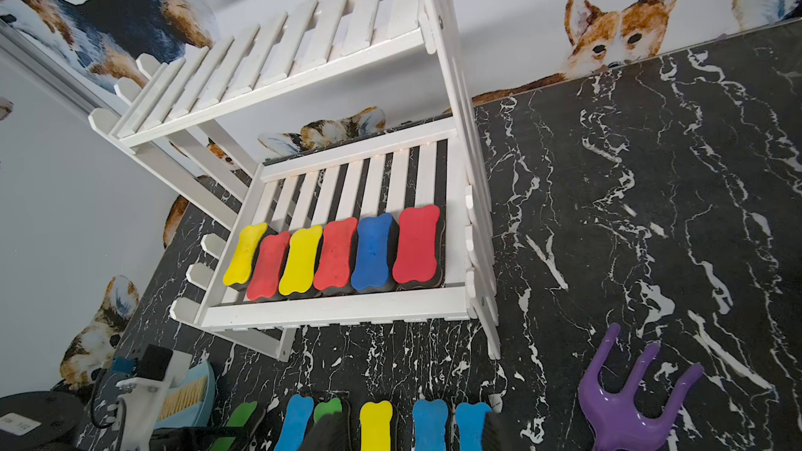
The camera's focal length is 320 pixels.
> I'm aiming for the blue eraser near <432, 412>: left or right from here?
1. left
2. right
2. right
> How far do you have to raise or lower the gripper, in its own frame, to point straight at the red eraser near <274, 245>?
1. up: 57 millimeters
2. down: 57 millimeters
2. down: 57 millimeters
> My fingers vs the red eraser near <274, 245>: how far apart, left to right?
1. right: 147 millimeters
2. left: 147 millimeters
2. left: 147 millimeters
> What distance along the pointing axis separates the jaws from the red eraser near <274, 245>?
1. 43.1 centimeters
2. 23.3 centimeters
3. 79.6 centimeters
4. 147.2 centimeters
2. 23.3 centimeters
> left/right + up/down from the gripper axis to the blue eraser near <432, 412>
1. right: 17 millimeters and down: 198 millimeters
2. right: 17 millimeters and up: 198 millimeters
1. right: 17 millimeters and down: 198 millimeters
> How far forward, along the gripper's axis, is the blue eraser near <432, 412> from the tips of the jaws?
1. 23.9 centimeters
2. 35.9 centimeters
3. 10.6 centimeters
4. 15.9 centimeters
4. 15.9 centimeters
